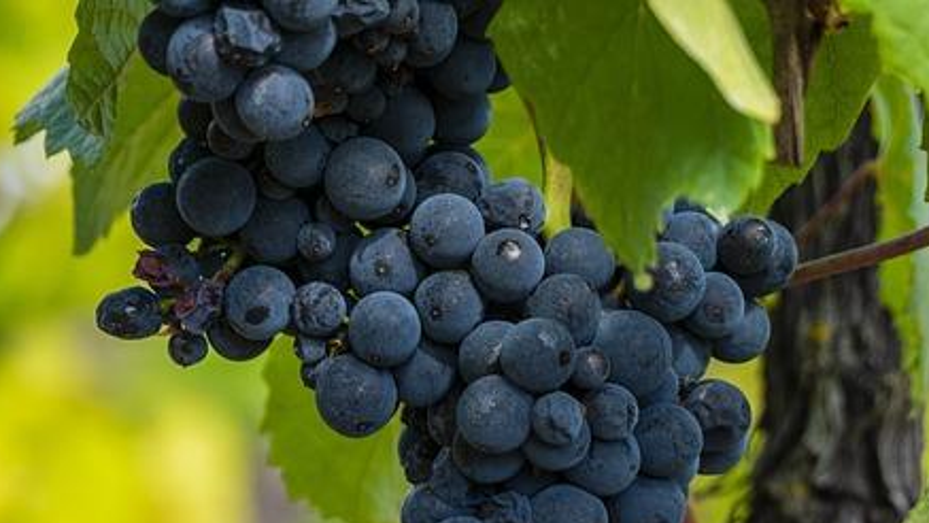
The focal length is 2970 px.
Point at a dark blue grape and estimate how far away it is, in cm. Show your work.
Pixel: (634, 349)
Opposite edges: (613, 311), (657, 387)
Size in the image = √((657 − 613)² + (387 − 311)²) = 88 px
Actual size ≈ 1.6 cm
Distance from the camera = focal length × actual size / size in the image = 2970 × 1.6 / 88 = 54.0 cm
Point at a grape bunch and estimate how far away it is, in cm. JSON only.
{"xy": [543, 490], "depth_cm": 53.8}
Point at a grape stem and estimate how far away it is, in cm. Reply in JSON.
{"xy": [893, 249], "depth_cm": 62.2}
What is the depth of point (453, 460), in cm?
53.6
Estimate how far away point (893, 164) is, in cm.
74.3
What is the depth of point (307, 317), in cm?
53.1
